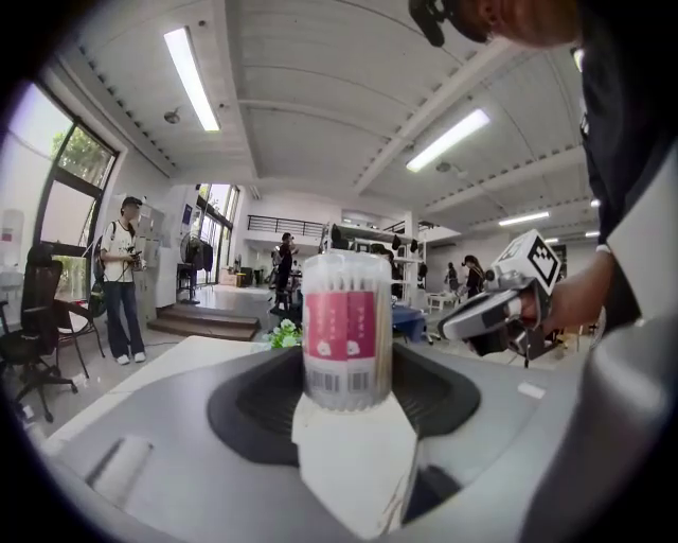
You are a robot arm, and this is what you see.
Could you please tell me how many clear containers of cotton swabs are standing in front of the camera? Just one
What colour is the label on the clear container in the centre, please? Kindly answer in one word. Pink
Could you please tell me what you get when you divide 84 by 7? It is 12
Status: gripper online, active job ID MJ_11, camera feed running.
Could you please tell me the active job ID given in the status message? The active job ID is MJ_11.
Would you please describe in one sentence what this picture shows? A clear container of cotton swabs with a pink label stands in front of a gripper in a bright, high-ceilinged room, with several people in the background and someone holding a device with a black-and-white marker on the right.
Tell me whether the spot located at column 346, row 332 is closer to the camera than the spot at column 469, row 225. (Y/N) Y
